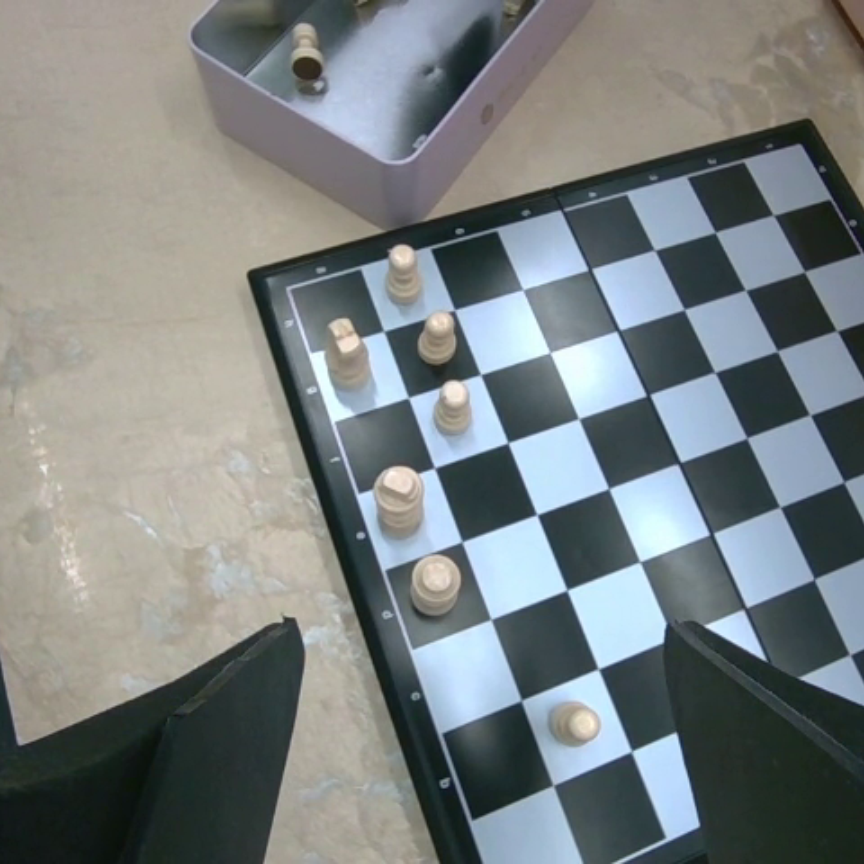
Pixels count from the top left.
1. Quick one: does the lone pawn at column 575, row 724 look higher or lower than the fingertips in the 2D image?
lower
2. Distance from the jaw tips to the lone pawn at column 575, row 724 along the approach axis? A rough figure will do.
about 0.05 m
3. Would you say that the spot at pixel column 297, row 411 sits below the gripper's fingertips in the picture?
no
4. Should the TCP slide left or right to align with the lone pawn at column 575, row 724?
right
